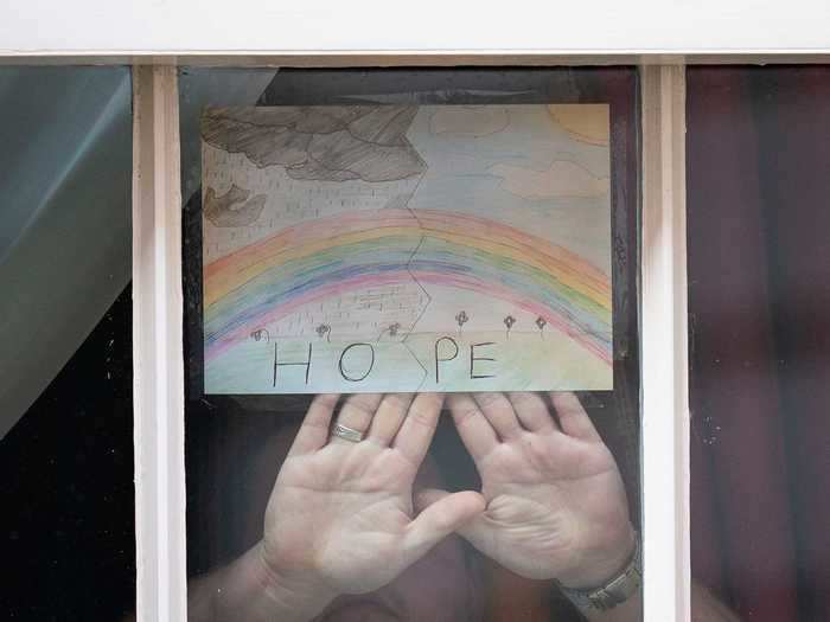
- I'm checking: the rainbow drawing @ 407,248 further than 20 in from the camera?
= yes
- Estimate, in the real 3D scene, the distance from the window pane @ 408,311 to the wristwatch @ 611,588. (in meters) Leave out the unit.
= 0.250
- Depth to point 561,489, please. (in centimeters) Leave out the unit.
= 116.1
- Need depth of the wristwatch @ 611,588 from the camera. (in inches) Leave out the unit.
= 45.9
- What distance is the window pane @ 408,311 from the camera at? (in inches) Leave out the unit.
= 45.4
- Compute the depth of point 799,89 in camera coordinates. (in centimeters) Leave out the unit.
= 115.1
